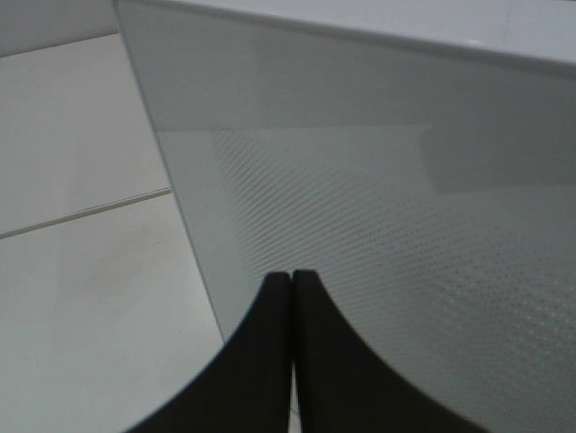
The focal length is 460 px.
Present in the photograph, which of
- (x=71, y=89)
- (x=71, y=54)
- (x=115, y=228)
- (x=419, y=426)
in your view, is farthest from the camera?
(x=71, y=54)

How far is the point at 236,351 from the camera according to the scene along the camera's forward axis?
0.273ft

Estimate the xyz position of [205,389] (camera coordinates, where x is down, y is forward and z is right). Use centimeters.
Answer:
(2.6, 7.2, -1.2)

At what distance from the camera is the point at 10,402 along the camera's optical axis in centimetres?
32.7

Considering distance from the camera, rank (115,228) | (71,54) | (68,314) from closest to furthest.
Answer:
(68,314) < (115,228) < (71,54)

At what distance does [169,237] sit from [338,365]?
384mm

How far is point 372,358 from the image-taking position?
0.264ft

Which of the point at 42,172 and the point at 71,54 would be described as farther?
the point at 71,54

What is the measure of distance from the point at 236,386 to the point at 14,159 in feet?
2.05

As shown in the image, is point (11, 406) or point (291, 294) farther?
point (11, 406)

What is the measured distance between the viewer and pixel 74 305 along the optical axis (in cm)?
39.0

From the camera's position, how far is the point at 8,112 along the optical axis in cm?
69.9

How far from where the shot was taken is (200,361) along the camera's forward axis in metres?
0.33

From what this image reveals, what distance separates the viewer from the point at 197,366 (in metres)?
0.33

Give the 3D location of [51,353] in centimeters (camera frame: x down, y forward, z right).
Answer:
(10.2, 35.5, -17.6)

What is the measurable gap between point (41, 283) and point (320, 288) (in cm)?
38.6

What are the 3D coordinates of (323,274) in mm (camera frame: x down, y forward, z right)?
(21, 168, 13)

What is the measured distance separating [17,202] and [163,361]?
0.986 feet

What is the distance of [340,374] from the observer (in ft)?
0.24

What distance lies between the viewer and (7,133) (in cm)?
64.7

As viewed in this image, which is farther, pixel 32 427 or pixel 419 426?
pixel 32 427

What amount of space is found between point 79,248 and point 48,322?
0.09 m

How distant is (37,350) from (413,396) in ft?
1.20
